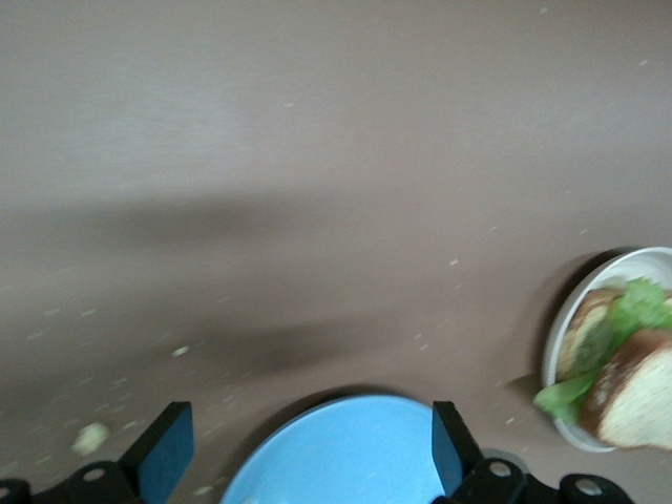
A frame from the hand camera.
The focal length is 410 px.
Is the plate at (652, 263) leftward or rightward of the gripper? Tell me briefly. Answer: Right, I think.
How much should the claw move across and up or down to aim at the bread at (626, 410) in inches? Answer in a sentence. Answer: Jog 9.3 inches to the right and 2.8 inches down.
Please tell me the depth of the bread at (626, 410) as seen from the camera. Give it in inches. Tell me briefly. Answer: Close to 12.5 inches.
